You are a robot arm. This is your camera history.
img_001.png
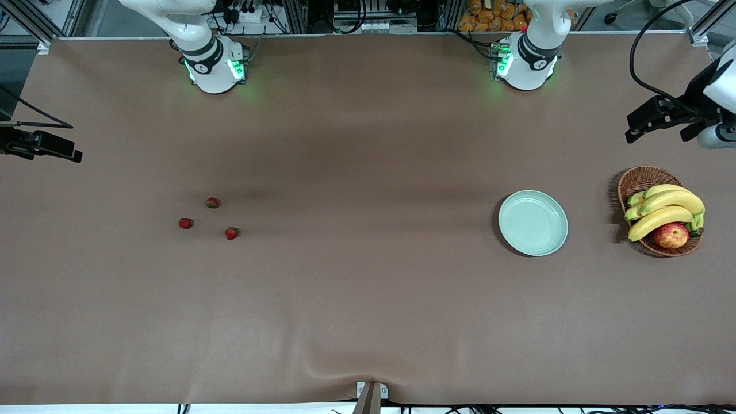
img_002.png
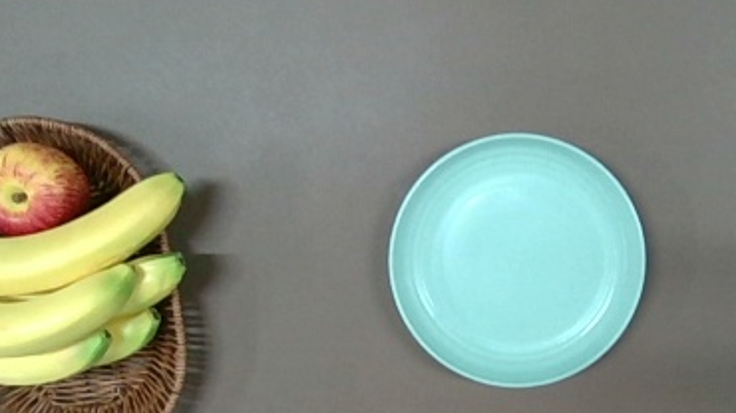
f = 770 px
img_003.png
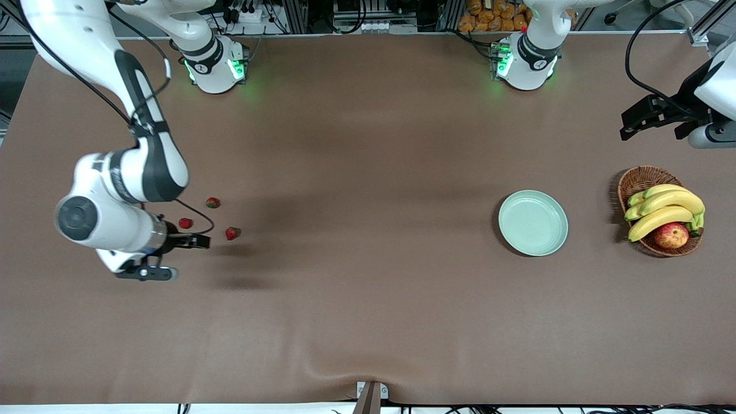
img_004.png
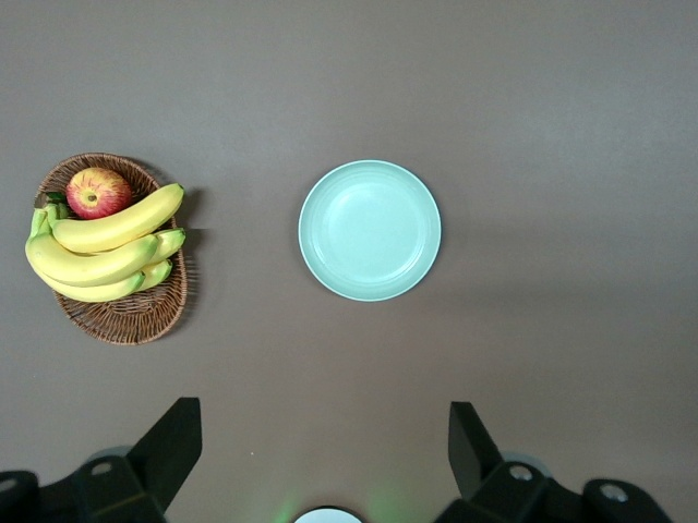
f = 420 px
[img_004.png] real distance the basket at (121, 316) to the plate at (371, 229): 0.403 m.
